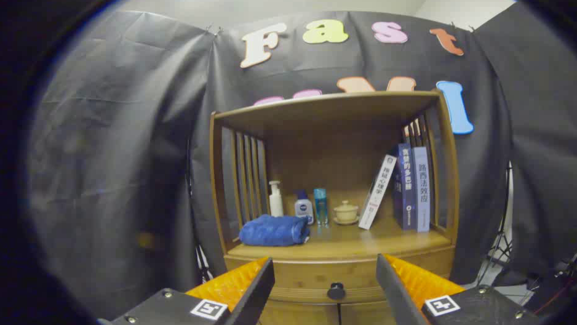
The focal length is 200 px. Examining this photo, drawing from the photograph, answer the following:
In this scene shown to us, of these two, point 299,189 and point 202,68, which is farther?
point 202,68

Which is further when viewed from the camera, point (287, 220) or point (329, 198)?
point (329, 198)

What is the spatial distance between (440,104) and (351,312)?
0.60 meters

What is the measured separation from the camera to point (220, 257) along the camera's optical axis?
0.79m

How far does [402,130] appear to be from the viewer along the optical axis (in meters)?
0.65

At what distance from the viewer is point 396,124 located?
1.969ft

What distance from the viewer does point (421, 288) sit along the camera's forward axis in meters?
0.07

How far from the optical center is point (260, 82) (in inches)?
35.15

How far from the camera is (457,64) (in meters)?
0.66

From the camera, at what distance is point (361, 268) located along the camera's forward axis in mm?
335

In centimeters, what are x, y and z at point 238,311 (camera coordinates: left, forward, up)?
(2.8, 6.6, -7.6)

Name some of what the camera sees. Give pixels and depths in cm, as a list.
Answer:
- dark round knob (336, 290): 32.6 cm
- small lidded cup (346, 212): 59.3 cm
- wooden cabinet (334, 242): 45.8 cm
- folded blue towel (274, 230): 47.3 cm

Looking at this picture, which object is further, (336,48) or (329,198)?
(336,48)

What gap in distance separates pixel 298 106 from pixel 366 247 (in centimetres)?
40.7

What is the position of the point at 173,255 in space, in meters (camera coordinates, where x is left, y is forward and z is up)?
(0.528, 0.684, -0.432)

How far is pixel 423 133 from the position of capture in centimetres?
46.5

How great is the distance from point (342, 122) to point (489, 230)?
98.0 cm

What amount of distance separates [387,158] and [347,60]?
0.61 meters
